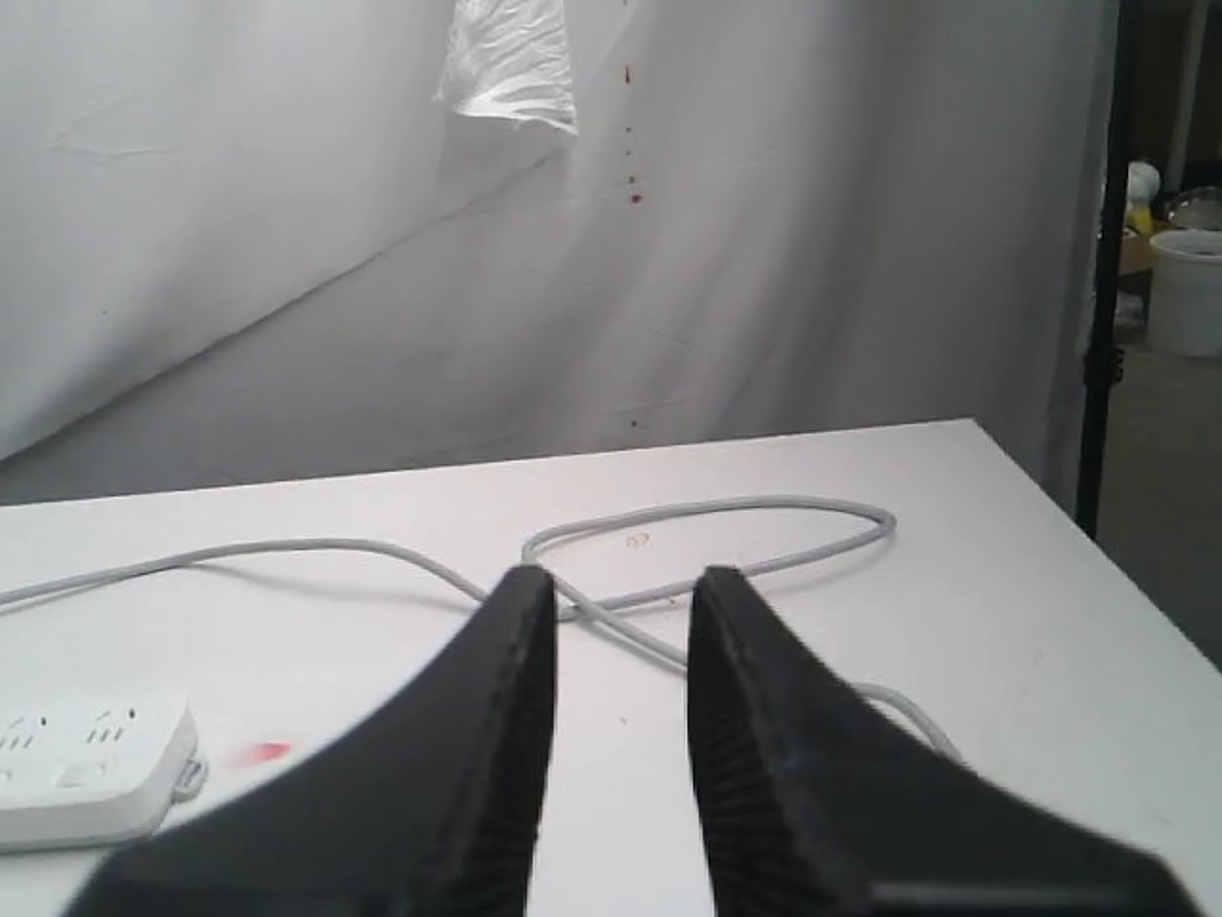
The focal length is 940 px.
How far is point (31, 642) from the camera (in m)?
0.562
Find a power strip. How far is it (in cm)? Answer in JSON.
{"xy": [96, 772], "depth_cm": 42.1}
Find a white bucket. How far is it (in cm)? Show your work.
Position in the image: (1186, 295)
Edge pixels: (1184, 230), (1184, 354)
Span in pixels = 354 − 230 = 124 px
Actual span ≈ 34.8 cm
Distance from the camera = focal length × actual span ÷ span in pixels = 940 × 34.8 ÷ 124 = 263.8 cm
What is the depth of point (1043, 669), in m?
0.488
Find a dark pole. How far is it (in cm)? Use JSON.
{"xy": [1104, 358], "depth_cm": 99.8}
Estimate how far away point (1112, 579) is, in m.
0.551
